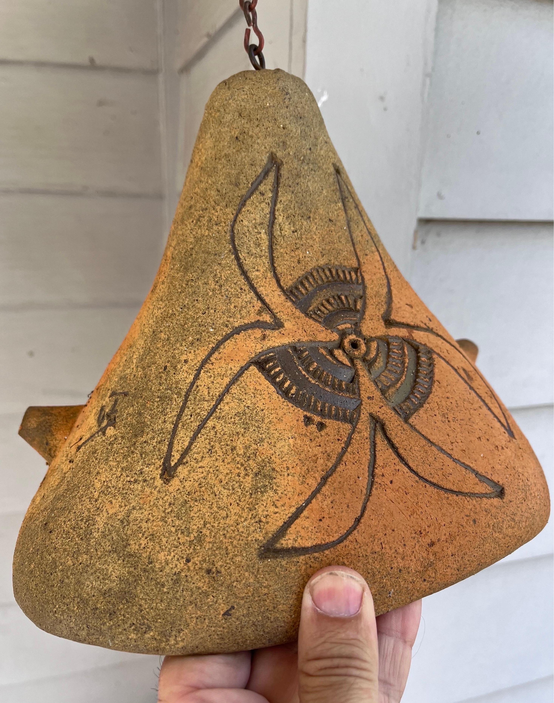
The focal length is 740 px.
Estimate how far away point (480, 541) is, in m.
0.220
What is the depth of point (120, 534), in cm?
20.6
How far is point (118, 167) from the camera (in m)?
0.366
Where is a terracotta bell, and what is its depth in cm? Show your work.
Location: (266, 416)
Edges: (178, 652), (312, 95)
Span in pixels = √((312 - 178)² + (652 - 95)²) = 573 px
Physical span ≈ 17.1 cm
Depth = focal length · physical span / span in pixels = 740 · 17.1 / 573 = 22.1 cm
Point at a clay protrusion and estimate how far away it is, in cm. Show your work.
Location: (48, 427)
Edges: (27, 443), (81, 405)
Span in pixels = √((81 - 27)² + (443 - 405)²) = 66 px
Physical span ≈ 2.2 cm
Depth = focal length · physical span / span in pixels = 740 · 2.2 / 66 = 24.7 cm
